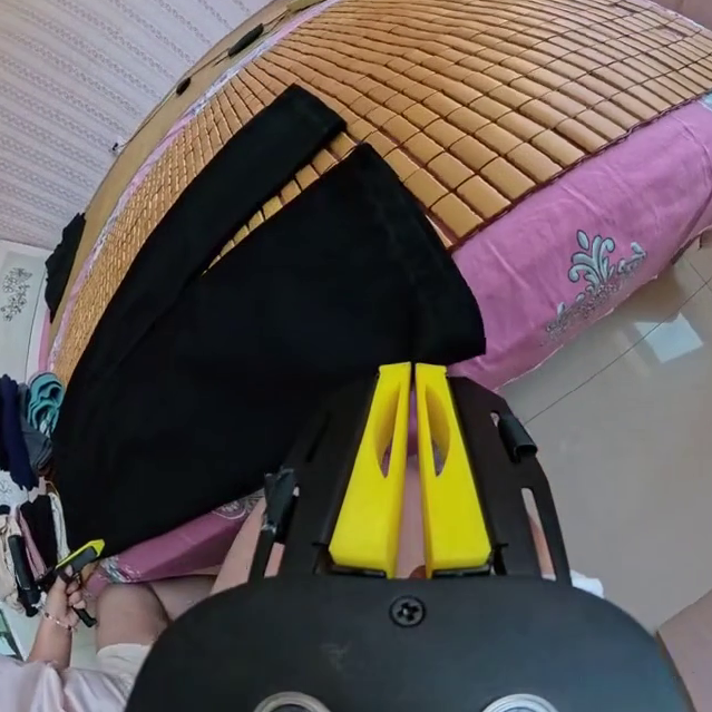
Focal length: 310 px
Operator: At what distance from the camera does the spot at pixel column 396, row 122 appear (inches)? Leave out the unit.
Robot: 9.9
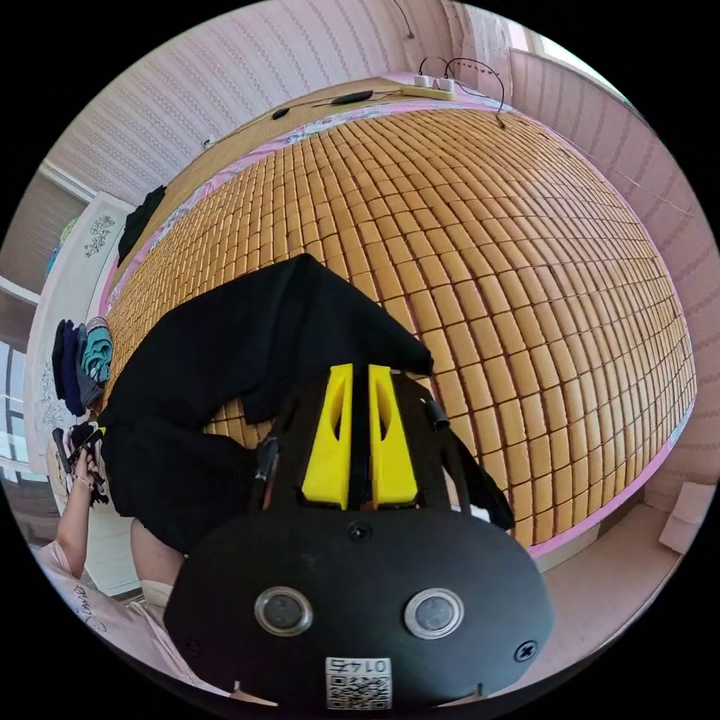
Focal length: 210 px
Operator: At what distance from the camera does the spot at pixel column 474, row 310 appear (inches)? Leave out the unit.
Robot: 7.0
